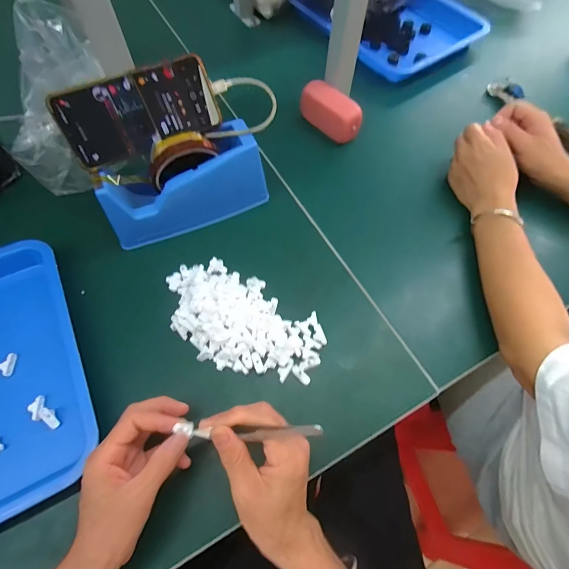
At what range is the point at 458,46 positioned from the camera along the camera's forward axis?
24.99 inches

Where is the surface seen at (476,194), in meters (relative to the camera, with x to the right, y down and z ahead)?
(0.251, -0.118, 0.439)

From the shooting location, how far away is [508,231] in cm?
38.2

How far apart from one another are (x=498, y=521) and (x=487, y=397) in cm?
17.1

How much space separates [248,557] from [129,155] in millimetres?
491

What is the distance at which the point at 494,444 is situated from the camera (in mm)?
482

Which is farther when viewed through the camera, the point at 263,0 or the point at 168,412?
the point at 263,0

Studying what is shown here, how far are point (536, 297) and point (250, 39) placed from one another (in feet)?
2.240

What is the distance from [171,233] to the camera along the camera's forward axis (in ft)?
1.451

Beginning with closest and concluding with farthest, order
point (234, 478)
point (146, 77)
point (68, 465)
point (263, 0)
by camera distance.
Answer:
point (234, 478) < point (68, 465) < point (146, 77) < point (263, 0)

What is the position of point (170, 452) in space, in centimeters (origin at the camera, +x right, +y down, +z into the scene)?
(-9.6, 14.1, 28.1)

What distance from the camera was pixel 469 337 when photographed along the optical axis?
385 mm

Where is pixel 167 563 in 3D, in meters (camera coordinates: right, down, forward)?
(-0.104, 0.248, 0.298)

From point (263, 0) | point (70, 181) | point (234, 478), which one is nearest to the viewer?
point (234, 478)

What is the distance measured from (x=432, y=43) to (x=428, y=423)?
2.682 ft

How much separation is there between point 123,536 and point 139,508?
0.065ft

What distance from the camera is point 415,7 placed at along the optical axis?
0.695 meters

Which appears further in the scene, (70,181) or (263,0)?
(263,0)

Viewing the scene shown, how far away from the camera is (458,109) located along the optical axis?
58.6 centimetres

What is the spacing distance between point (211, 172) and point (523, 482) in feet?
1.846

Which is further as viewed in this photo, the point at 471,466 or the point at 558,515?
the point at 471,466

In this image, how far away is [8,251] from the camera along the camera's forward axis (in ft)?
1.304

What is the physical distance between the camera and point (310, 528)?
279 mm
